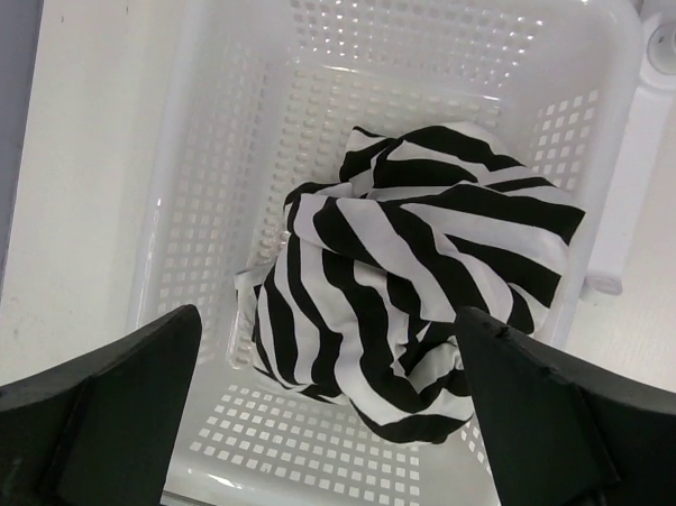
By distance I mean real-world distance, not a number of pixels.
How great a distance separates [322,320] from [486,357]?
0.15m

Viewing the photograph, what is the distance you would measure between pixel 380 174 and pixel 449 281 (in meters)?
0.12

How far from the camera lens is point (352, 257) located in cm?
23.3

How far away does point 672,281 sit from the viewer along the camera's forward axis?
34.3 cm

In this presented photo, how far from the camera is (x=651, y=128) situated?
1.053ft

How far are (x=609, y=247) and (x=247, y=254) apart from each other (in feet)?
0.94

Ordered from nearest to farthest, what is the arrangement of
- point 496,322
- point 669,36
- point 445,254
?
point 496,322 < point 445,254 < point 669,36

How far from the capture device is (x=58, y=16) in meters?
0.39

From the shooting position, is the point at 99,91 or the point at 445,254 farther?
the point at 99,91

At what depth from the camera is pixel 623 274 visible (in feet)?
1.14

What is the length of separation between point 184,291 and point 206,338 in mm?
61

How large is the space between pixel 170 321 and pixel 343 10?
9.96 inches

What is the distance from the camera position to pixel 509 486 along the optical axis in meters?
0.11

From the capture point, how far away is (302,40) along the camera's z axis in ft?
1.09

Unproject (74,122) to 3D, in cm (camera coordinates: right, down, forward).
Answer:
(-23.5, -11.6, 38.9)

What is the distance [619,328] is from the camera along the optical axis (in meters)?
0.35

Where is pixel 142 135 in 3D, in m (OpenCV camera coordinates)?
(-0.171, -0.103, 0.382)

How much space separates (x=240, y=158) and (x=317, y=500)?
0.835 feet

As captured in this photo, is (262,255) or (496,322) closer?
(496,322)

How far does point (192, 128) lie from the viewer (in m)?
0.28

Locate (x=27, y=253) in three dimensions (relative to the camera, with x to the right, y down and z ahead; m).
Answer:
(-0.288, 0.000, 0.401)

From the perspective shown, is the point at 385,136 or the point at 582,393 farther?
the point at 385,136

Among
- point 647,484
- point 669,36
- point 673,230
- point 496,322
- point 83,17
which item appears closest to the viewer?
point 647,484
